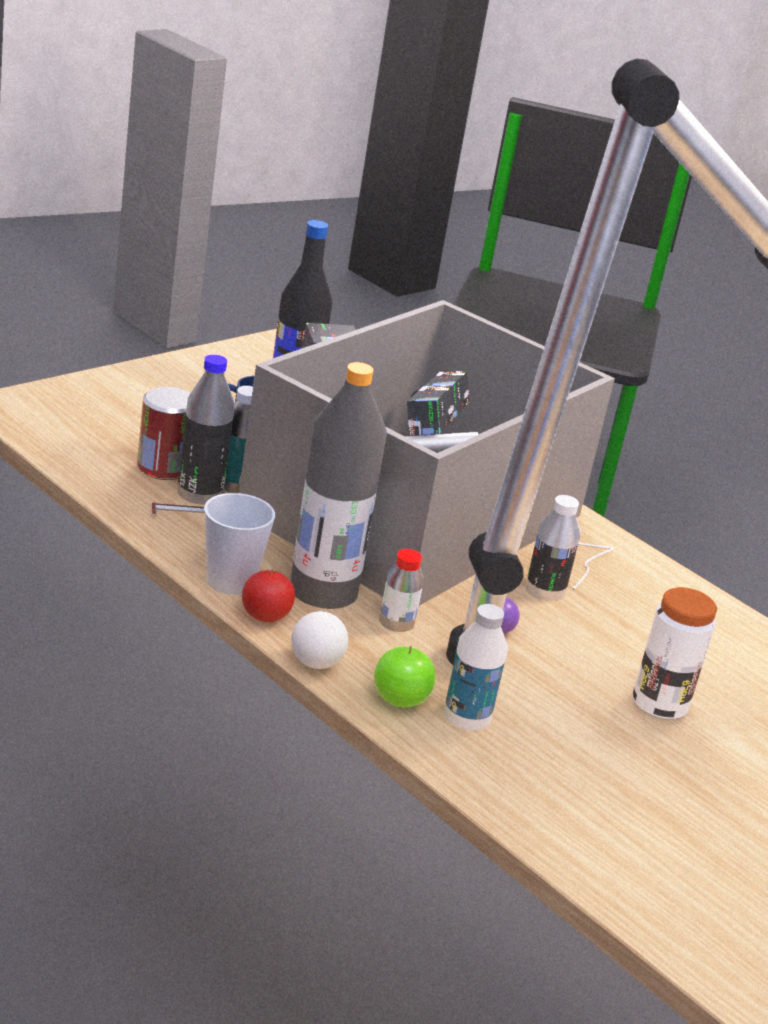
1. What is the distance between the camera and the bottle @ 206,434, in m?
2.15 meters
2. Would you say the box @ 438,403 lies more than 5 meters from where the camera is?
no
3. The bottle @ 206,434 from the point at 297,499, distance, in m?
0.15 meters
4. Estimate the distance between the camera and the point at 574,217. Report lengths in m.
3.61 meters
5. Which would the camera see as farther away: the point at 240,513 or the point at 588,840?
the point at 240,513
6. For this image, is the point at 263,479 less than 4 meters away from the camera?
yes
